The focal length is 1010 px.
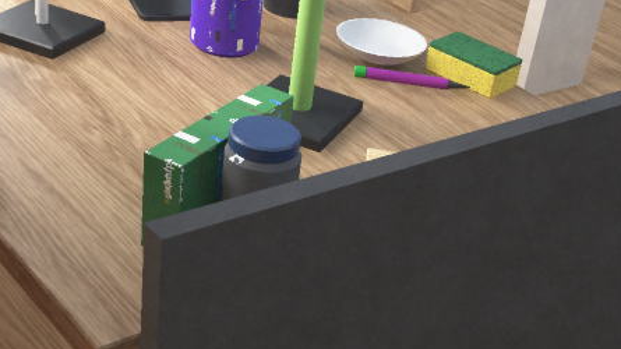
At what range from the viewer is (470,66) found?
1.218m

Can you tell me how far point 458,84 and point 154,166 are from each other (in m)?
0.501

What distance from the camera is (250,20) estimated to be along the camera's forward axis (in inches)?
47.20

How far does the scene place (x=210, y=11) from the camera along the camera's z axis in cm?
118.6

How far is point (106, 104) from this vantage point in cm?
108.2

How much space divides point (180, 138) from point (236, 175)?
57 mm

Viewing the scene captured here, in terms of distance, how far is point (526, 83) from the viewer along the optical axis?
2.734 m

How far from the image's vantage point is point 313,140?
1044 mm

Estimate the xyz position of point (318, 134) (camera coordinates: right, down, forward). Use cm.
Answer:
(0.9, -4.0, 105.1)

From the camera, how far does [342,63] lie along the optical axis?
1.247m

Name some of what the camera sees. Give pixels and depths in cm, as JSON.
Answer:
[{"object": "sponge", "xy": [473, 63], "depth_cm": 121.3}, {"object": "bowl", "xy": [381, 41], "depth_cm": 130.9}, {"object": "marker", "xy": [406, 78], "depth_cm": 121.1}]

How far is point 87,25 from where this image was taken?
120.5cm

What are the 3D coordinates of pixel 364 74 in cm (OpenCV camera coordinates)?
(6.5, -11.8, 121.0)
